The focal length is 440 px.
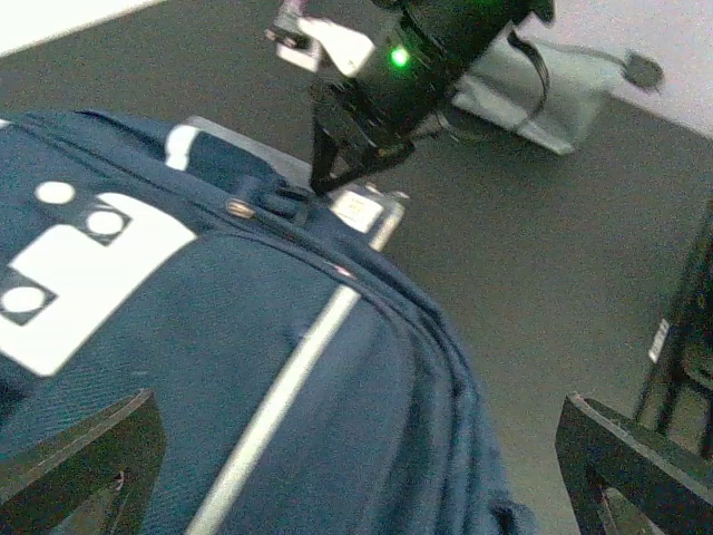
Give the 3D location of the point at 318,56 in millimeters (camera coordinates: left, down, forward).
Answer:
(28, -149, 303)

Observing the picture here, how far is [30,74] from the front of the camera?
0.473 meters

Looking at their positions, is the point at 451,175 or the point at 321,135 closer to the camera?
the point at 321,135

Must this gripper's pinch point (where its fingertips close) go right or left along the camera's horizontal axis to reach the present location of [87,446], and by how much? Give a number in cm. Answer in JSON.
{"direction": "left", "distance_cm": 4.5}

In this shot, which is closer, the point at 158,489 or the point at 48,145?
the point at 158,489

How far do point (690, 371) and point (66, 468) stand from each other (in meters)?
0.390

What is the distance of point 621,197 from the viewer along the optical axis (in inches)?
17.51

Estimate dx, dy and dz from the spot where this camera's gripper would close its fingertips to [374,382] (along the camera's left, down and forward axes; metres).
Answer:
(-0.008, 0.024, 0.129)

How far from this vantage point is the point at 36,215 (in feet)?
0.865

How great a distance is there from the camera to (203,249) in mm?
260

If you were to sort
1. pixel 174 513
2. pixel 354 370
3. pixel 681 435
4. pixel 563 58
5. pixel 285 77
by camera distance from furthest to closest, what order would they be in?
1. pixel 285 77
2. pixel 563 58
3. pixel 681 435
4. pixel 354 370
5. pixel 174 513

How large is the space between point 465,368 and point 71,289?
0.224 m

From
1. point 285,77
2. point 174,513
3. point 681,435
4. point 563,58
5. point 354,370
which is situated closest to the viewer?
point 174,513

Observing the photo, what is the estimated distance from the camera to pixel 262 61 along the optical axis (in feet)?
1.728

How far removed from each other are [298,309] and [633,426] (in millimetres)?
184

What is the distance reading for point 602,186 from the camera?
45.1 cm

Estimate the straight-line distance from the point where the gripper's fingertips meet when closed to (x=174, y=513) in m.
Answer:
0.124

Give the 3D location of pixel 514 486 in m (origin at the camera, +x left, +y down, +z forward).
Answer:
(-0.098, 0.134, 0.270)

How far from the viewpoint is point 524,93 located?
434 millimetres

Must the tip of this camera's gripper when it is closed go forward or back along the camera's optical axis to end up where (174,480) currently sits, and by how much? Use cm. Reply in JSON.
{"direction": "forward", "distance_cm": 8.4}

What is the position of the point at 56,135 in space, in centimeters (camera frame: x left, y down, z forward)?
(22.1, -9.9, 31.7)

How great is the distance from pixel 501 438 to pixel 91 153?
1.132 feet

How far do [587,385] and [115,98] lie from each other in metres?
0.519

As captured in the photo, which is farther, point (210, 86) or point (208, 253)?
point (210, 86)

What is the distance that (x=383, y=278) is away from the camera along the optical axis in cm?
28.8

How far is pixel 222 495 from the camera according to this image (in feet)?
0.585

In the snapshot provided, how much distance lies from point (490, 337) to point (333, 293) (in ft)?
0.473
